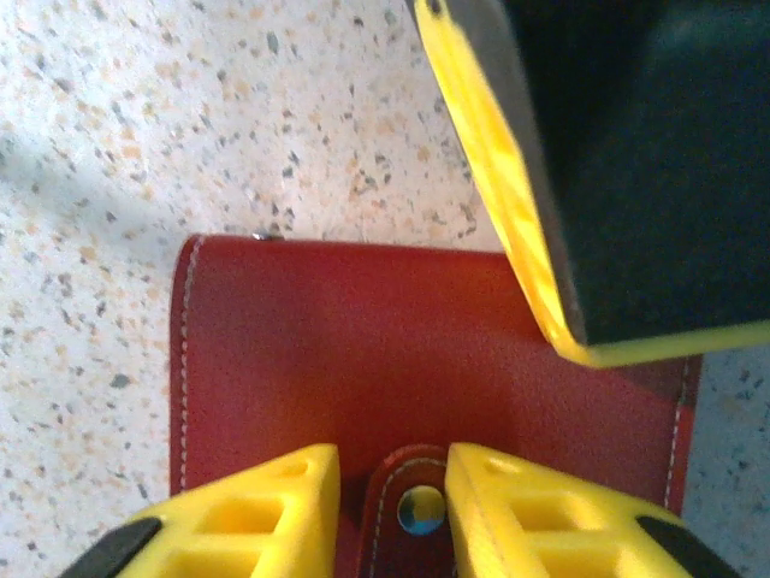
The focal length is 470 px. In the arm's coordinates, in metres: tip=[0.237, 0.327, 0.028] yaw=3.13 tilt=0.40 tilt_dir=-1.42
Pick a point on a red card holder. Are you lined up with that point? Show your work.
Red card holder: at (389, 354)
Going straight down, the gripper lands at: (394, 464)
Gap right in the image ≈ 0.000 m
Gap up in the image ≈ 0.022 m
Image right, in the arm's axes = (cos(yaw), sin(yaw)) = (cos(3.13), sin(3.13)) = (-1.000, 0.012)
Image up, in the arm's axes = (-sin(yaw), cos(yaw)) = (-0.012, -1.000)
Move = gap right × image right + gap up × image up = 0.000 × (-1.000, 0.012) + 0.022 × (-0.012, -1.000) = (0.000, -0.022) m
New position = tip + move = (0.237, 0.327) + (0.000, -0.022) = (0.237, 0.305) m
Length of the move = √(0.000² + (-0.022)²) = 0.022 m
Lined up (within 0.02 m)? 0.022 ≥ 0.02, so no
